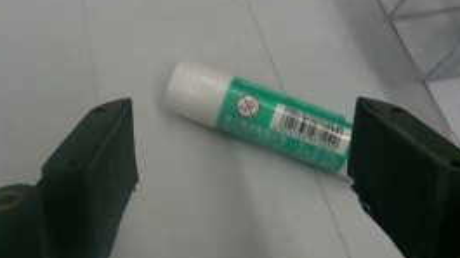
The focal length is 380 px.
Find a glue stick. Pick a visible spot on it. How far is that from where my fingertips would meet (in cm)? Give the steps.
Where the fingertips would meet: at (239, 125), depth: about 11.2 cm
Glue stick: at (214, 97), depth: about 16.3 cm
Forward = object depth - fingertip depth = 16.3 - 11.2 = 5.1 cm
Right of the fingertips: about -0.7 cm
Down from the fingertips: about -0.9 cm
Total distance = sqrt(forward^2 + right^2 + down^2) = sqrt(5.1^2 + (-0.7)^2 + (-0.9)^2) = 5.2 cm
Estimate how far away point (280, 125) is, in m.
0.159
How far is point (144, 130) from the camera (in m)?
0.181
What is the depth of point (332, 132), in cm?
15.7
